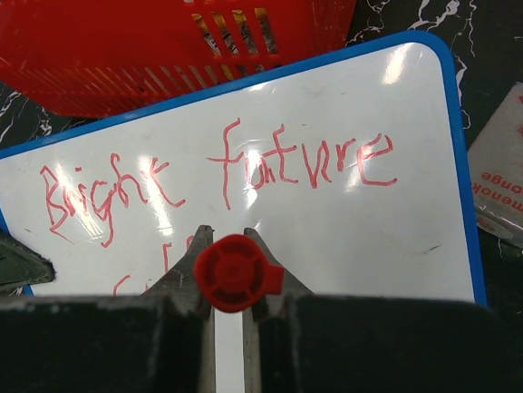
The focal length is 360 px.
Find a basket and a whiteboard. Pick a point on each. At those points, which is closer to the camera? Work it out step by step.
Basket: at (97, 44), depth ≈ 29.2 cm
Whiteboard: at (333, 152), depth ≈ 19.6 cm
Depths: 19.6 < 29.2
Closer to the camera: whiteboard
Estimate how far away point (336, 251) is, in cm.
20.6
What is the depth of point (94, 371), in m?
0.035
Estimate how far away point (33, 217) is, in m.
0.253
